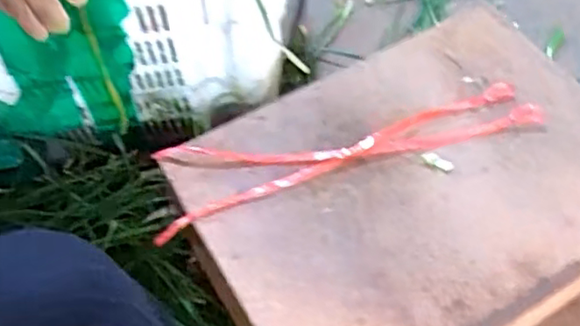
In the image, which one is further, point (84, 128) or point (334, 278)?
point (84, 128)

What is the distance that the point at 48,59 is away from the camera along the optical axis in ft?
1.981

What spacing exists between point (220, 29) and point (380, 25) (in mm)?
430

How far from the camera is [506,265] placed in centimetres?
46.5

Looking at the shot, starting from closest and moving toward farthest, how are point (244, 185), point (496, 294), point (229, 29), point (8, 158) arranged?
point (496, 294)
point (244, 185)
point (229, 29)
point (8, 158)

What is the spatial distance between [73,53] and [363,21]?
516 millimetres

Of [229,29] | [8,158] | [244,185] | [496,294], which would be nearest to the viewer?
[496,294]

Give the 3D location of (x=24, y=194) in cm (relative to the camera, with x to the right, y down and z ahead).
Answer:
(-31.3, 3.7, 72.6)

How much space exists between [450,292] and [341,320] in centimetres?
8.5

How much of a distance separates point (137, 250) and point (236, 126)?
246mm

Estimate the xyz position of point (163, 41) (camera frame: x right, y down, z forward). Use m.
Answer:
(-0.128, -0.122, 0.622)

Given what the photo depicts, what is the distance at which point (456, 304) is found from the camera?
1.483 ft

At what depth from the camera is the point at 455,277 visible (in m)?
0.463

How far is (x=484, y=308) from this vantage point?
45.2 cm

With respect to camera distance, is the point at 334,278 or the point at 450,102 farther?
the point at 450,102

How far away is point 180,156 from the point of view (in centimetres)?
52.3

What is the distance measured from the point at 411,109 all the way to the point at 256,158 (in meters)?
0.144

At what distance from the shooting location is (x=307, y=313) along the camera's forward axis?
446mm

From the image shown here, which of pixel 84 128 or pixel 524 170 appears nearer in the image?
pixel 524 170

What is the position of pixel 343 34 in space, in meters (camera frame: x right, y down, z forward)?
(0.083, -0.202, 0.970)

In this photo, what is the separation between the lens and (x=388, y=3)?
3.200 feet

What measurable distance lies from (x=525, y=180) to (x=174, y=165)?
0.290 metres

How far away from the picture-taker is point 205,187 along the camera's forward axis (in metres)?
0.509
